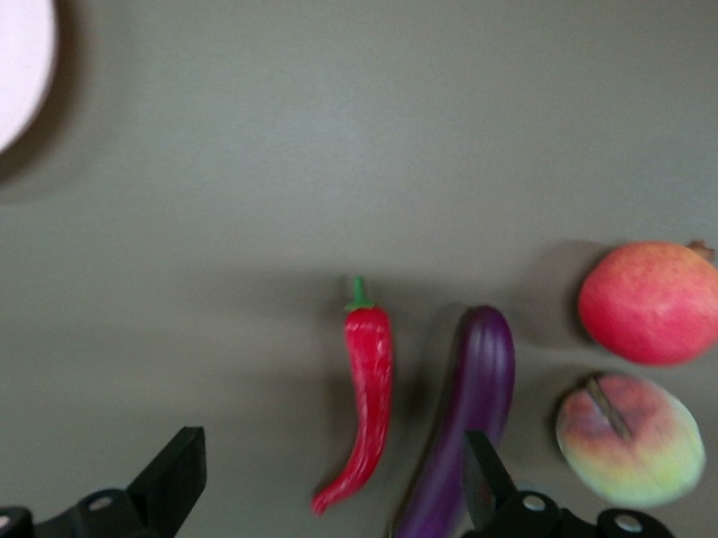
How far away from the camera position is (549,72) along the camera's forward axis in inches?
11.17

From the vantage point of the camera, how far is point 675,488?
258 millimetres

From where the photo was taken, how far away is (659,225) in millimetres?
301

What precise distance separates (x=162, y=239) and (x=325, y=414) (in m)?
0.164

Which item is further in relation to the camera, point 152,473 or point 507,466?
point 507,466

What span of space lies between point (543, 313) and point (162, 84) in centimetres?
29.7

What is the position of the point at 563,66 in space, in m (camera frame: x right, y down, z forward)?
(0.132, -0.136, 0.284)

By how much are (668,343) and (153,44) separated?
14.38 inches

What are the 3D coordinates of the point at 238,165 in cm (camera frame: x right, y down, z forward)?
(-8.1, -7.1, 28.3)

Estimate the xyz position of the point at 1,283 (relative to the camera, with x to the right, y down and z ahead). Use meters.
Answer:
(-0.240, 0.006, 0.287)

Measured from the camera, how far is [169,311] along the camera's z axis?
11.57 inches

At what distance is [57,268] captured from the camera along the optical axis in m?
0.287

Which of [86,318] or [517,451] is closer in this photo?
[86,318]

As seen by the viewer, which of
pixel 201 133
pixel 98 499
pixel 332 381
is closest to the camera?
pixel 98 499

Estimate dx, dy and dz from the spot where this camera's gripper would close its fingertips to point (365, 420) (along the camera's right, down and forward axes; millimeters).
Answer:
(12, 36, 126)

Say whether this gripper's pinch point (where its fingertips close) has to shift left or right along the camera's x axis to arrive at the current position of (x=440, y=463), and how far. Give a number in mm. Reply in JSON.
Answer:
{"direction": "right", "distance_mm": 61}

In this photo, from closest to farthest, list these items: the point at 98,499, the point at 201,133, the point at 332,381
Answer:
1. the point at 98,499
2. the point at 201,133
3. the point at 332,381

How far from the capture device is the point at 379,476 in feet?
1.042

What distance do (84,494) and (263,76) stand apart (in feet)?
1.038

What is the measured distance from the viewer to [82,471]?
30.6cm

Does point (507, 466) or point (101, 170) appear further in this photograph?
point (507, 466)

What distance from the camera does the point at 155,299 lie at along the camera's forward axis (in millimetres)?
293

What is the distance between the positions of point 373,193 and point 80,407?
251mm

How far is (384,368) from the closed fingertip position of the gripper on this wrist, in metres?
0.123

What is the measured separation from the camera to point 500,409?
10.85 inches

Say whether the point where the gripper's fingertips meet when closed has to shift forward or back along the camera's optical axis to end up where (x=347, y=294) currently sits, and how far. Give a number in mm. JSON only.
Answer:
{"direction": "forward", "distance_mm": 134}

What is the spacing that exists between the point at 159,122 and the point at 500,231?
236 millimetres
